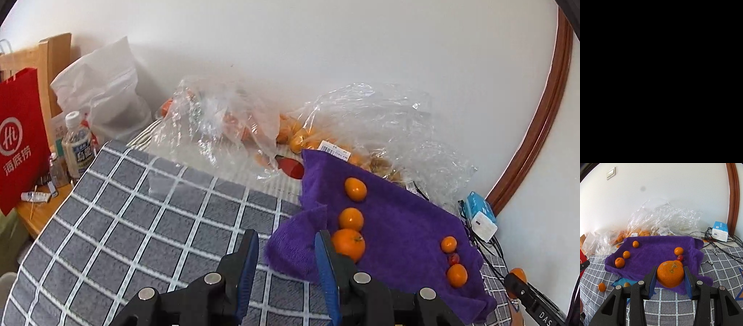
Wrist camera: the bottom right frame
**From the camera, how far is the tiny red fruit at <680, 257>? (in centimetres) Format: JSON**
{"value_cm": 24.4}

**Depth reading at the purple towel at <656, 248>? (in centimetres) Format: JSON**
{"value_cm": 33.6}

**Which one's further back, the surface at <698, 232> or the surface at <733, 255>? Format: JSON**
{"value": "surface at <698, 232>"}

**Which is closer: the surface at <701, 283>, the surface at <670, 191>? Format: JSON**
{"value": "surface at <701, 283>"}

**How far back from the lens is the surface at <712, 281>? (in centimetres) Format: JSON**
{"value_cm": 14.3}

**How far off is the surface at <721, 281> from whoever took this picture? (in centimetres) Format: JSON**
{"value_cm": 15.0}

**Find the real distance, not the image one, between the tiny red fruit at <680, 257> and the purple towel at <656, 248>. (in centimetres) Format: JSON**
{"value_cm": 12.7}

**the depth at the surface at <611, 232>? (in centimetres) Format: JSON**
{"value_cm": 42.8}

